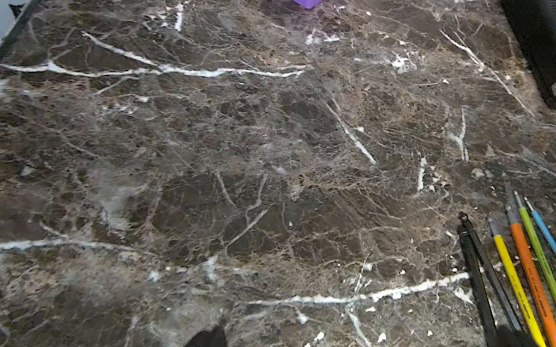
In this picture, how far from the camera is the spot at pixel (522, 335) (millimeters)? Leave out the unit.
78
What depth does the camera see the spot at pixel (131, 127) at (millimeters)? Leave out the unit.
390
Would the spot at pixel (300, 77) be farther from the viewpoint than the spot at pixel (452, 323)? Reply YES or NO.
YES
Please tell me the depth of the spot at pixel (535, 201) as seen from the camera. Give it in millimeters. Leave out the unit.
365
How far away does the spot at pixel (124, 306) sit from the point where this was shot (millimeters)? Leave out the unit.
331
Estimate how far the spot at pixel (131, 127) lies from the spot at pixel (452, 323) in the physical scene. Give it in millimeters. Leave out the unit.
346
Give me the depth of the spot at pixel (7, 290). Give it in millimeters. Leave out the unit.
335
